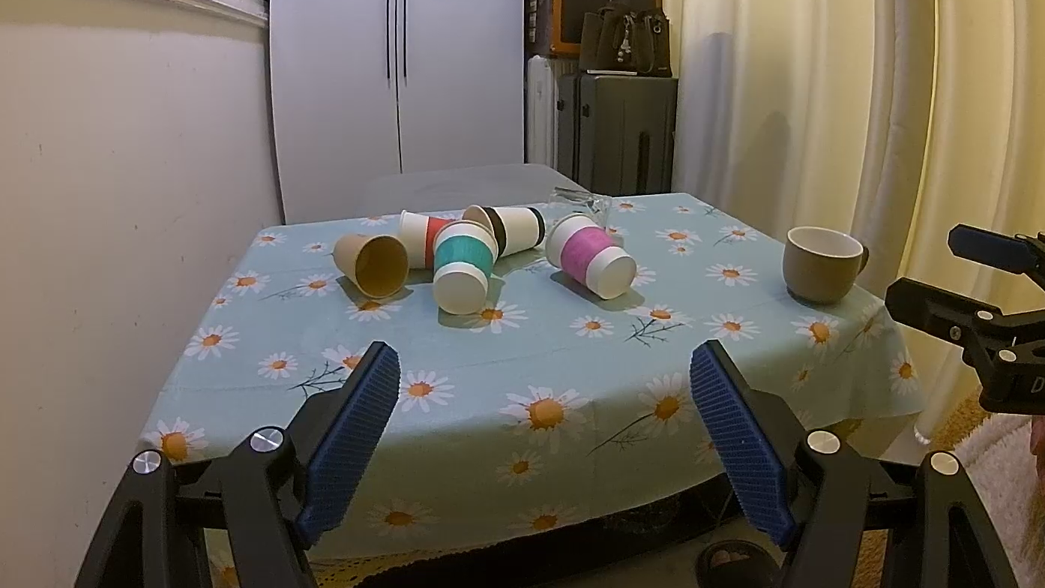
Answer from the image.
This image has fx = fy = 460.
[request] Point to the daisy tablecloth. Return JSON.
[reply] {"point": [546, 349]}
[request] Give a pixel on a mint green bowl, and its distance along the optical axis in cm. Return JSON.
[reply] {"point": null, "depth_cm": null}
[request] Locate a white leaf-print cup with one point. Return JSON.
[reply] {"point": null}
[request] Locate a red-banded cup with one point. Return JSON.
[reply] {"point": [426, 231]}
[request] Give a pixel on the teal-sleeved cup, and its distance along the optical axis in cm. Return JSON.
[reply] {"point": [462, 268], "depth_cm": 44}
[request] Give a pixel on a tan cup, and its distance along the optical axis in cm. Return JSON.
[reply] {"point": [372, 263], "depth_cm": 48}
